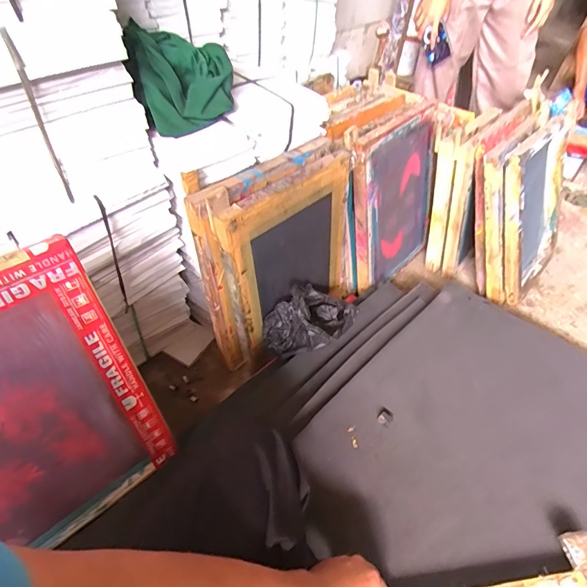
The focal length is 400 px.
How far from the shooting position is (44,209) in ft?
2.091

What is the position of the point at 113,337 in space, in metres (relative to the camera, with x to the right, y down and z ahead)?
(-0.274, 0.067, 0.607)

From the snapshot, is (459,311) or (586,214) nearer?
(459,311)

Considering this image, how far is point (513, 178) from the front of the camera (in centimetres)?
97.0

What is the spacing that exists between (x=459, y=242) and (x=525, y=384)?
0.468 m

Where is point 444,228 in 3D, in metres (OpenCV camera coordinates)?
(0.437, -0.188, 1.154)

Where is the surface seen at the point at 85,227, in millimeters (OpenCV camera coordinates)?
(-362, -115, 692)

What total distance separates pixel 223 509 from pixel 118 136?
57.6 centimetres

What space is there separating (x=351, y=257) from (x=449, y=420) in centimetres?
47.4

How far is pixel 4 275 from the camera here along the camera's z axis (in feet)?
1.580

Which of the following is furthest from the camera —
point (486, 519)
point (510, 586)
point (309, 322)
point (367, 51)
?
point (367, 51)

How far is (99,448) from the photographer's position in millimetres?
630

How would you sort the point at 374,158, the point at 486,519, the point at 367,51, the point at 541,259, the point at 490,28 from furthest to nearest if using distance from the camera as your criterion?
the point at 367,51 > the point at 541,259 > the point at 490,28 > the point at 374,158 > the point at 486,519

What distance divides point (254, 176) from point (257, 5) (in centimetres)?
46.2

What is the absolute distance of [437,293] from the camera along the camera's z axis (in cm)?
99.0

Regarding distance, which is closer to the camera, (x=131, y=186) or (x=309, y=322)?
(x=131, y=186)

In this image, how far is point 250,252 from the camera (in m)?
0.760

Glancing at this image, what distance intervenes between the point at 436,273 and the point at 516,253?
225 millimetres

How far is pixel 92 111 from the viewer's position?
0.622 m

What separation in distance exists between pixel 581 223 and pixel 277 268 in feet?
4.104

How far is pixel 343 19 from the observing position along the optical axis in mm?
1450

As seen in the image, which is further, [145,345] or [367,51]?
[367,51]

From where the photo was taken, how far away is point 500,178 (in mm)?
975
